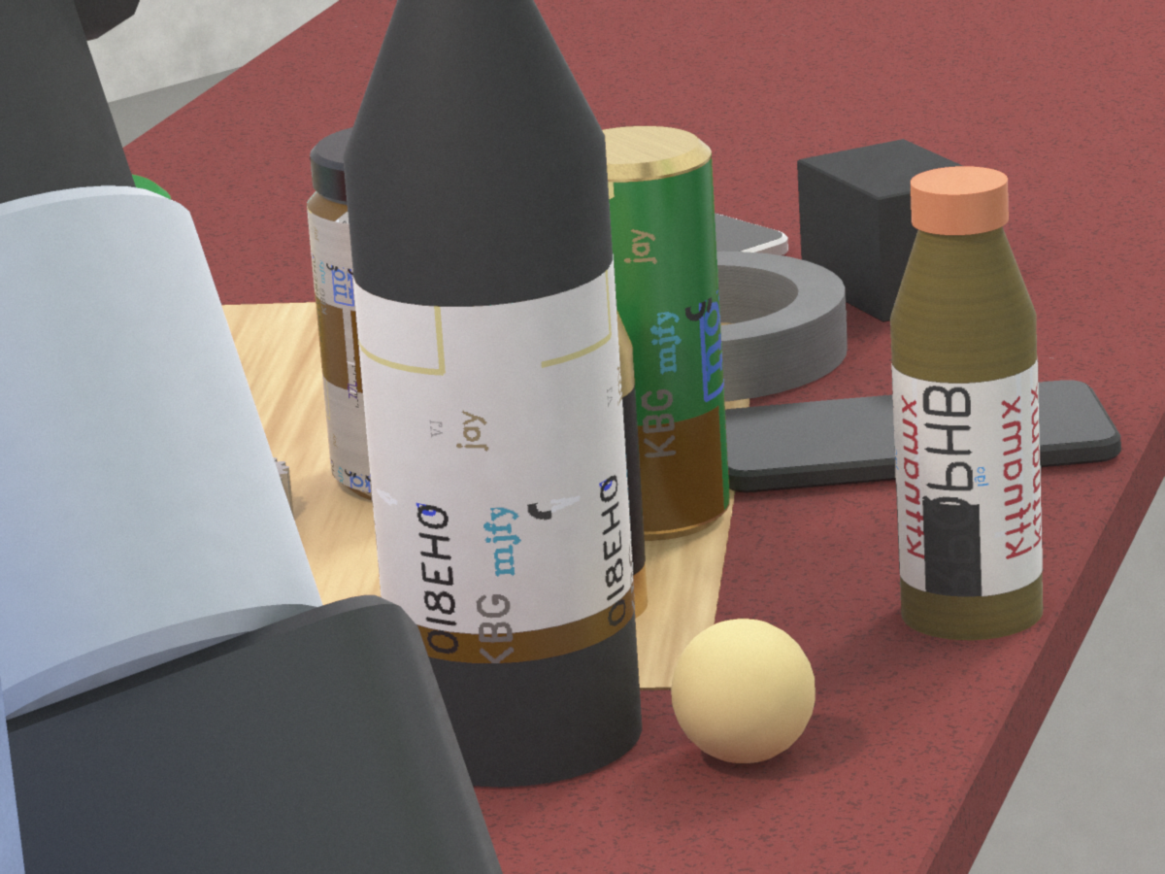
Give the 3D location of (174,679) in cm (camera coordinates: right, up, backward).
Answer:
(-6.6, -3.9, -62.7)

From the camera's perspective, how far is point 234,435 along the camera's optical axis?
642 millimetres

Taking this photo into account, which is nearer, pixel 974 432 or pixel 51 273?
pixel 51 273

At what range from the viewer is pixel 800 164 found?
1573 millimetres

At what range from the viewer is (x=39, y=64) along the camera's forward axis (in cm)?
65.6

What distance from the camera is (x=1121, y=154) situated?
1.732 m

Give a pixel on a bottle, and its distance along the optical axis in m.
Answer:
(966,416), 1.212 m

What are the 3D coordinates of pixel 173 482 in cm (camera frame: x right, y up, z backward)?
(-6.6, -0.7, -62.9)

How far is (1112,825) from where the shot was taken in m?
3.122

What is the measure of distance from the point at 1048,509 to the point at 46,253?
74.9 centimetres

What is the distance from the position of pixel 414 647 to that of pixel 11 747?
6.7 cm

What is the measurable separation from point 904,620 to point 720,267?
1.026ft

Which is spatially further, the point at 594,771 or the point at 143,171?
the point at 143,171

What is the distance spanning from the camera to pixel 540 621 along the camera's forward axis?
1139 mm

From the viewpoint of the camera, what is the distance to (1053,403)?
1411 millimetres

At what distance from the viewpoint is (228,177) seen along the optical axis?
5.865 feet

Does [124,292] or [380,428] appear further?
[380,428]

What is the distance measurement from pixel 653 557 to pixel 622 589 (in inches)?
6.30
